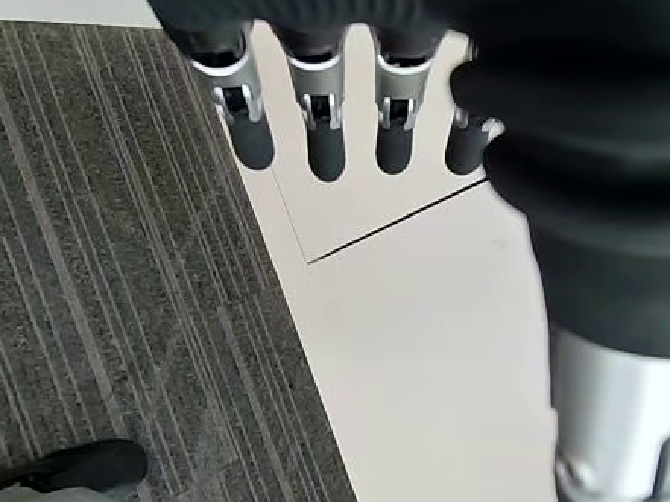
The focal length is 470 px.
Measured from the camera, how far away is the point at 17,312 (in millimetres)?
569

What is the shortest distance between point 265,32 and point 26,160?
0.326 meters

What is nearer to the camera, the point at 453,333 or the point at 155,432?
the point at 453,333

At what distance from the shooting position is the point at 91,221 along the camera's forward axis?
0.630 metres

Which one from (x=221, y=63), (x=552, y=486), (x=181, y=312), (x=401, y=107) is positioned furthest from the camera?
(x=181, y=312)

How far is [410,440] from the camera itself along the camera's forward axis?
0.580 m

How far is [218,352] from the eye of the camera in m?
0.666

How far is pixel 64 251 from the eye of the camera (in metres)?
0.607

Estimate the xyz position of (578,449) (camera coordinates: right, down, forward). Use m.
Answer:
(0.035, 0.028, 0.063)

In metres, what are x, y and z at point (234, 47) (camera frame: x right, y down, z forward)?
(-0.024, -0.049, 0.120)

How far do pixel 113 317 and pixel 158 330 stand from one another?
5.5cm

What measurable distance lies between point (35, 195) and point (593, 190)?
677 millimetres

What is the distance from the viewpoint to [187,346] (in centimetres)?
64.9

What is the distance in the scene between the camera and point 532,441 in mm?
428

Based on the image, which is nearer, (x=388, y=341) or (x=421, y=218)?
(x=421, y=218)

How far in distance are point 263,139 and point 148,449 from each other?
0.554 m

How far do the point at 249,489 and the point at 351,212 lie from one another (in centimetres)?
39.7

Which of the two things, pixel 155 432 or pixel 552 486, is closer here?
pixel 552 486

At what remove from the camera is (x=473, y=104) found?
6.1 cm

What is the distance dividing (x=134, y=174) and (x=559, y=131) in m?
0.692

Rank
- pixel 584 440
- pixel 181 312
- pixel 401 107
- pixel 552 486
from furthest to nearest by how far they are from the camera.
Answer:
pixel 181 312 > pixel 552 486 > pixel 401 107 > pixel 584 440

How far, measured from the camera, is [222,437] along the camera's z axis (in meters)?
0.641

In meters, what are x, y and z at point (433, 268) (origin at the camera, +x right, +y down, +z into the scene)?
(0.103, 0.018, 0.480)
